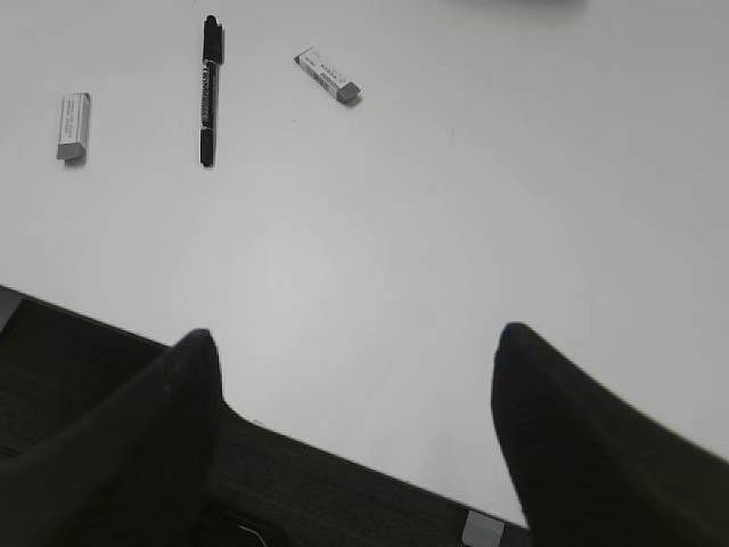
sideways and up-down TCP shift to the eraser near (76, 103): Left 200mm, then up 3mm.
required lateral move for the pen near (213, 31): Left.
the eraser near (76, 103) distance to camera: 409mm.
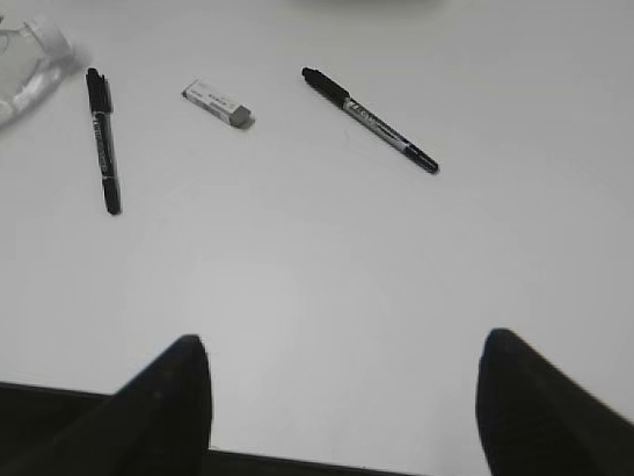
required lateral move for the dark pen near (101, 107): Left.
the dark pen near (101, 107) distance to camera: 445mm.
